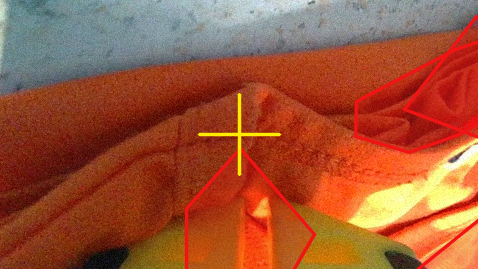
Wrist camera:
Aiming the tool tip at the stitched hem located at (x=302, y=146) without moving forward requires 1 centimeter right and 2 centimeters up.
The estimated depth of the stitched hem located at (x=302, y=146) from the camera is 8 centimeters.
